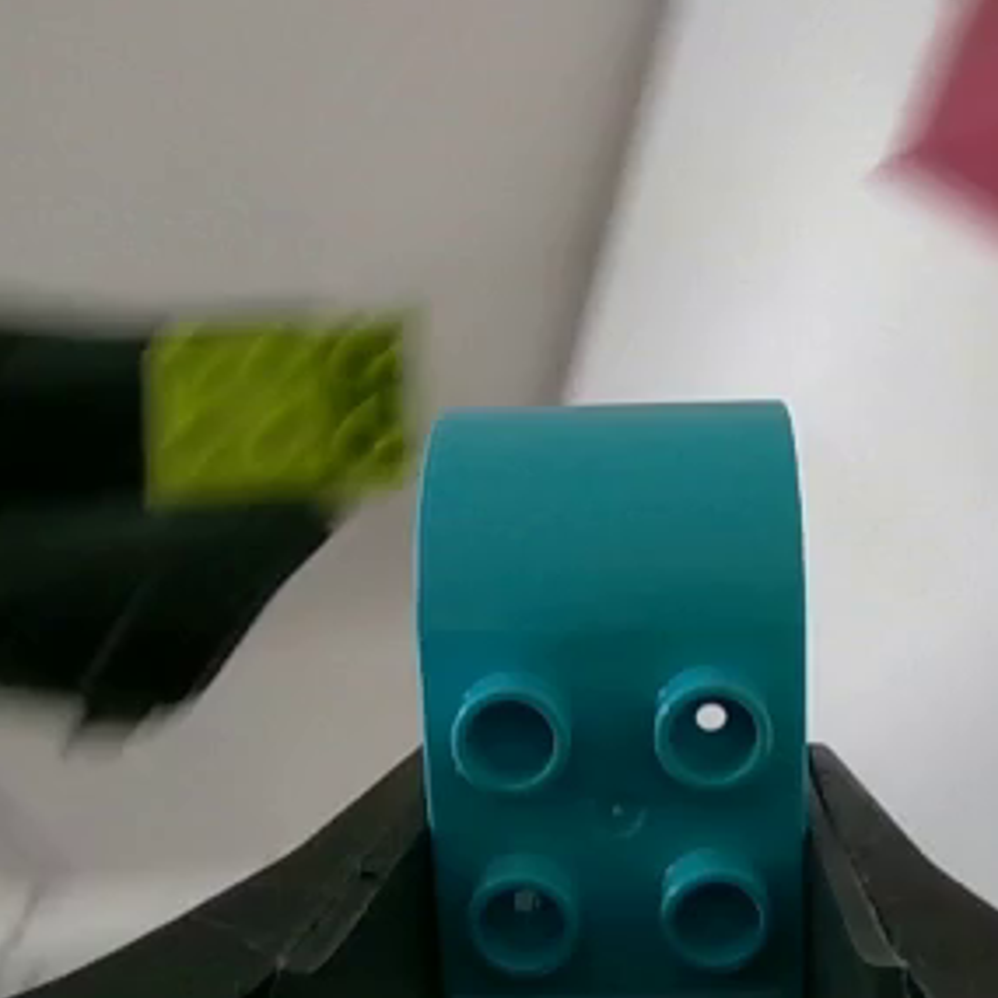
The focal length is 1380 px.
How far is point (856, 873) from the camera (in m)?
0.103
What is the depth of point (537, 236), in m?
0.821
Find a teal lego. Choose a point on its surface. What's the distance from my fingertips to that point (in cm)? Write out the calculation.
Where the fingertips would meet: pixel (631, 769), depth ≈ 14.9 cm
Teal lego: pixel (611, 551), depth ≈ 11.2 cm
Ahead = object depth - fingertip depth = 11.2 - 14.9 = -3.7 cm
Right of the fingertips ≈ 0.0 cm
Down from the fingertips ≈ -2.2 cm
Distance = sqrt(ahead^2 + right^2 + down^2) = sqrt((-3.7)^2 + 0.0^2 + (-2.2)^2) = 4.3 cm
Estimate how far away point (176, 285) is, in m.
0.755
